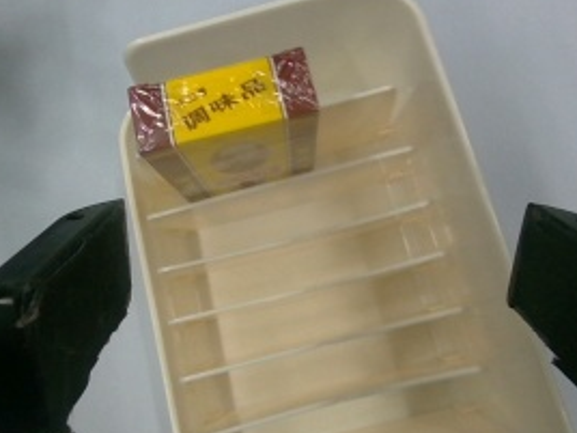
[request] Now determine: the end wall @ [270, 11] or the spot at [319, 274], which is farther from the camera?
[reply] spot at [319, 274]
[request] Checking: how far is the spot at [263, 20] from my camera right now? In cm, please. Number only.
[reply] 19.7
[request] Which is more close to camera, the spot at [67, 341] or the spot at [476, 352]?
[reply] spot at [67, 341]
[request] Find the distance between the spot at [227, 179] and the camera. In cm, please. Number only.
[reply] 19.9
